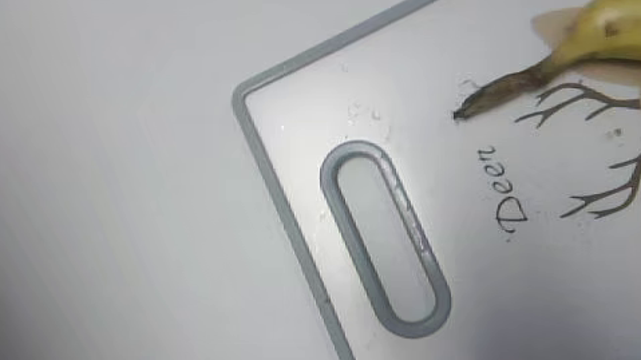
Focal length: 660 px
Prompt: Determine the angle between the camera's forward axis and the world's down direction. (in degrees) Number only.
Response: 10

